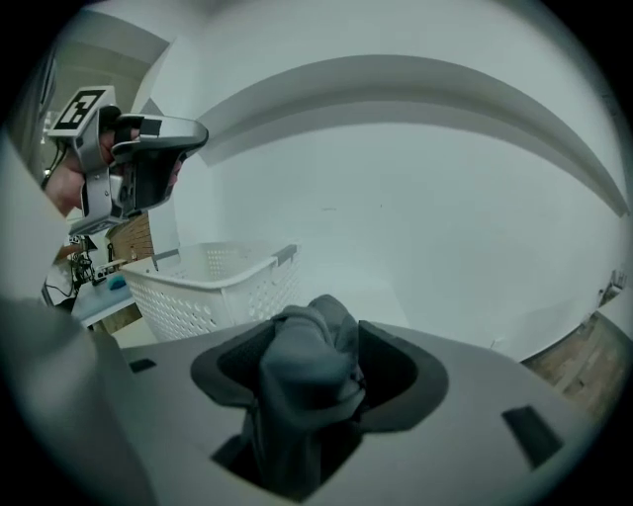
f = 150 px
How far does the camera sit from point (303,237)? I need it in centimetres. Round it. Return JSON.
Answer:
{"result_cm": 53}
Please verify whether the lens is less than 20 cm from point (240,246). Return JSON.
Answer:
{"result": false}
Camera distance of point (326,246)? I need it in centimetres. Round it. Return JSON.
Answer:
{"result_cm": 52}
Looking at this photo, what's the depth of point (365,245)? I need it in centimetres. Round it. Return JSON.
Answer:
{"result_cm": 48}
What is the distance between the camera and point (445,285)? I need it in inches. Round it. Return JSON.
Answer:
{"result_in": 17}
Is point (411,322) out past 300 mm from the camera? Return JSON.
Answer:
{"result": true}
